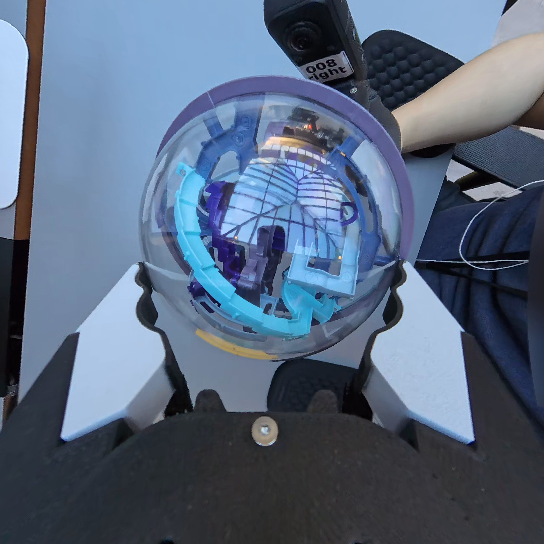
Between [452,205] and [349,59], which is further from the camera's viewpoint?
[452,205]

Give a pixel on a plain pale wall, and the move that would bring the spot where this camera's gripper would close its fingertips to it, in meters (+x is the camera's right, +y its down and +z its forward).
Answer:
(118,118), offset (-0.208, -0.194, 0.156)

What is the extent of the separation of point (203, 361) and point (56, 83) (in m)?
0.435

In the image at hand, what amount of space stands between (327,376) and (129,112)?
49.3 cm

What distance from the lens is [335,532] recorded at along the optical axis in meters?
0.038

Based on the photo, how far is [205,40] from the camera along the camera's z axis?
0.301 metres

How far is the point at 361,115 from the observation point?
0.355 feet

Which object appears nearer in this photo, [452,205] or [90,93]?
[90,93]

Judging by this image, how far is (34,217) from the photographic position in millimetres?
321

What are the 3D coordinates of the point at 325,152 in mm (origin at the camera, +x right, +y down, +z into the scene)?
(27, -60, 114)

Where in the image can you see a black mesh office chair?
[406, 70]

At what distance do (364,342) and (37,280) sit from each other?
0.524 m

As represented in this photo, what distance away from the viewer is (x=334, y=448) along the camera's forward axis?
1.86 inches

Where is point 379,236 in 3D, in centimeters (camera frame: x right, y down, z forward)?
(5.6, -1.8, 11.9)

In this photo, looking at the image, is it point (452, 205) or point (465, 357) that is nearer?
point (465, 357)

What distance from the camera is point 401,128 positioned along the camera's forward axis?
278 millimetres

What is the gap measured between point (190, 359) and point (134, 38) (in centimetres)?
45.6

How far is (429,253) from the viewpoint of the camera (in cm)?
40.0

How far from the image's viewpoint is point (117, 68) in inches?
11.74
